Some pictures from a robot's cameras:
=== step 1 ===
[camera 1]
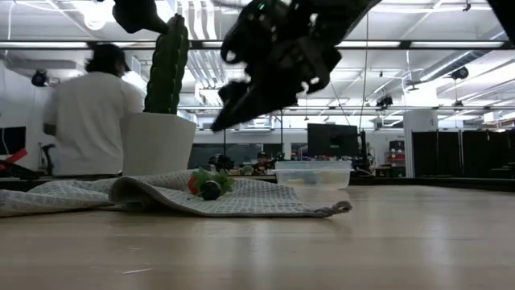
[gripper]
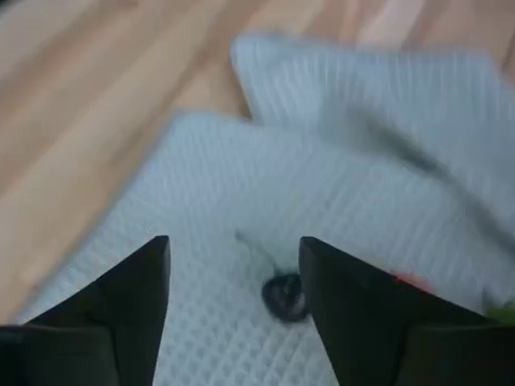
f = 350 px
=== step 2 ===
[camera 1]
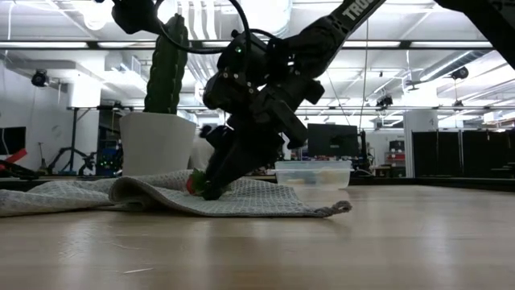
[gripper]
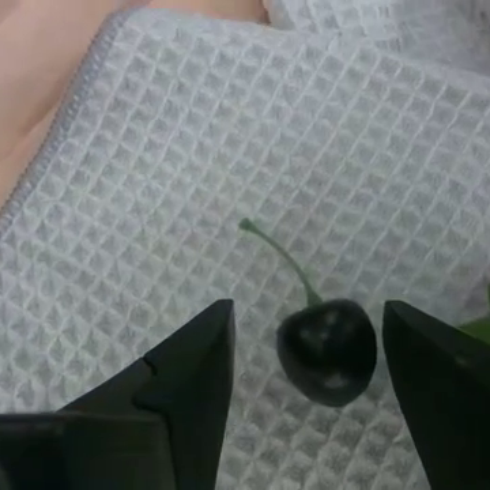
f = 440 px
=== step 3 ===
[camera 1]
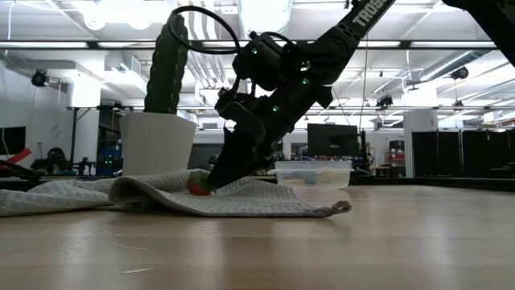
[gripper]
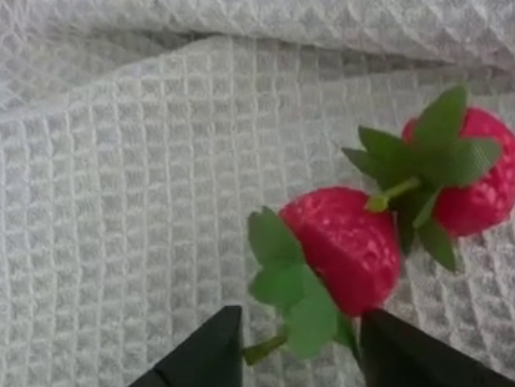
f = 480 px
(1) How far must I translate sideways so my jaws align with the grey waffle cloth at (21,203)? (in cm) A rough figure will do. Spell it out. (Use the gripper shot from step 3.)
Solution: left: eight centimetres
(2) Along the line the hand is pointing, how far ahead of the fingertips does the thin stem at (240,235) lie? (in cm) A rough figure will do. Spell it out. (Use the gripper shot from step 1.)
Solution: eight centimetres
